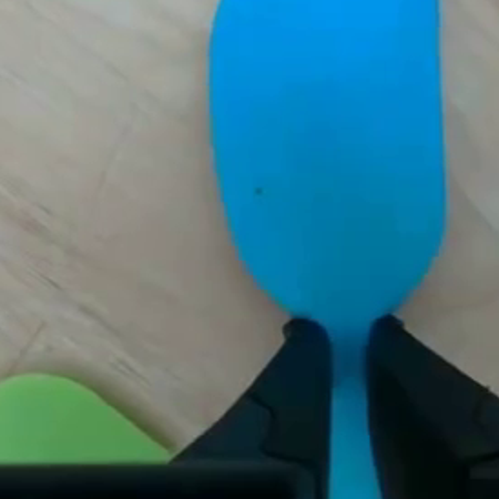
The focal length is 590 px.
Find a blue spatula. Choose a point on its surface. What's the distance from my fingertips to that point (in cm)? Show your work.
Where the fingertips would meet: at (342, 342), depth ~ 10.9 cm
Blue spatula: at (325, 44), depth ~ 8.8 cm
Forward = object depth - fingertip depth = 8.8 - 10.9 = -2.1 cm
Right of the fingertips ~ -0.5 cm
Down from the fingertips ~ -4.8 cm
Distance = sqrt(forward**2 + right**2 + down**2) = sqrt((-2.1)**2 + (-0.5)**2 + (-4.8)**2) = 5.3 cm
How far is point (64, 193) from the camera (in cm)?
9.3
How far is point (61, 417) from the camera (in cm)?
10.0
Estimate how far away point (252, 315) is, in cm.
9.8
